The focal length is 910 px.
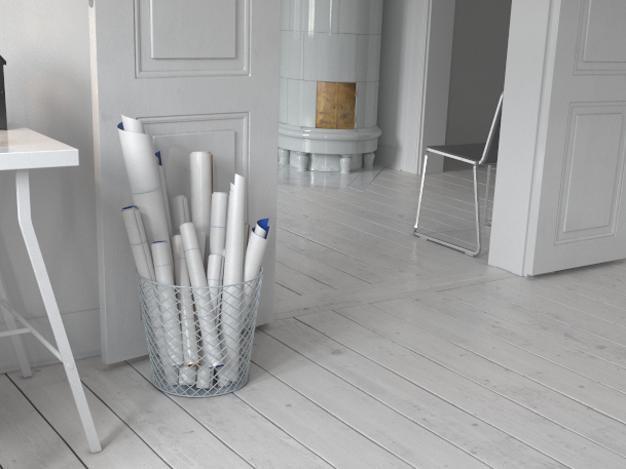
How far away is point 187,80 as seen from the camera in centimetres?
281

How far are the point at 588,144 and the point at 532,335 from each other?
3.62 feet

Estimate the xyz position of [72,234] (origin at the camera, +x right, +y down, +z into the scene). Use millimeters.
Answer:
(-734, 2, 2834)

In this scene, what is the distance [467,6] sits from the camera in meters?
7.44

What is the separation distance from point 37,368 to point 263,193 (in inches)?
36.1

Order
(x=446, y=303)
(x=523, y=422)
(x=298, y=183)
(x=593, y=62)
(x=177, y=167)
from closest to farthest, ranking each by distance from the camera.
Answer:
(x=523, y=422) < (x=177, y=167) < (x=446, y=303) < (x=593, y=62) < (x=298, y=183)

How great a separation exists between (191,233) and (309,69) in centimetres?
367

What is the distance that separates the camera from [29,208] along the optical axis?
2091 millimetres

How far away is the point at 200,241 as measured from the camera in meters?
2.76

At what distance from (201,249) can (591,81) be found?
2.02 m

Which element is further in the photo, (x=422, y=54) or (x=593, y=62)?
(x=422, y=54)

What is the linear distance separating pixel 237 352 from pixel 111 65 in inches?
35.5

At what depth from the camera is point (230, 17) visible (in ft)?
9.42

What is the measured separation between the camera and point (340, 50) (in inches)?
242

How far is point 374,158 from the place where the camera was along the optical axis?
22.5 feet

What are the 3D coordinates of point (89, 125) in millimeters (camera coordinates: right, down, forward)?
(-667, -324, 2792)

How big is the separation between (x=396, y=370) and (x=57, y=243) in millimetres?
1123

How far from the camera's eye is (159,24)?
107 inches

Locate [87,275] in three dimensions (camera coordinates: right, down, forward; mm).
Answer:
(-703, 130, 2890)

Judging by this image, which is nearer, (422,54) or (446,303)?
(446,303)

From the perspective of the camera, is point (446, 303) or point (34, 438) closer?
point (34, 438)

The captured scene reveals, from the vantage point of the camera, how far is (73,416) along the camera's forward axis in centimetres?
252

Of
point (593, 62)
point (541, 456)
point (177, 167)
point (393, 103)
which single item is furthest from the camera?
point (393, 103)
